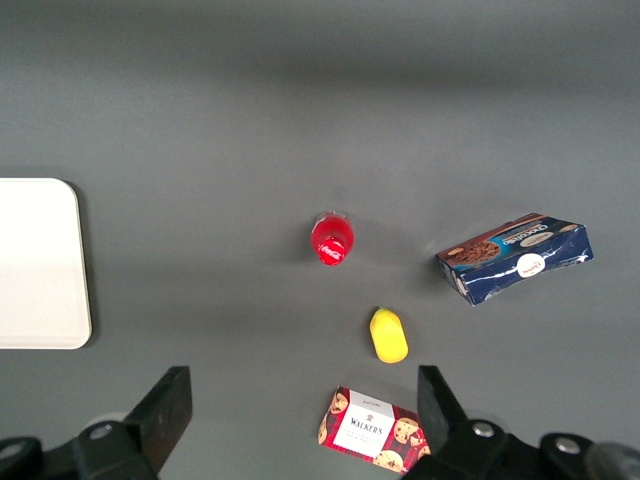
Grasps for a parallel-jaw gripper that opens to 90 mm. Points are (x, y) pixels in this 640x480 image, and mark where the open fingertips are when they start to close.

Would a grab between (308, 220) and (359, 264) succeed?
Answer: Yes

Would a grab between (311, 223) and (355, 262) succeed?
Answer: Yes

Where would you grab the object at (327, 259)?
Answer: [[306, 239], [354, 238]]

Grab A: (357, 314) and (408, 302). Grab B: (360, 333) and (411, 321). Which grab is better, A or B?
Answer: B

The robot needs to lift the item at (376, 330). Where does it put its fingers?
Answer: [[365, 339], [408, 326]]

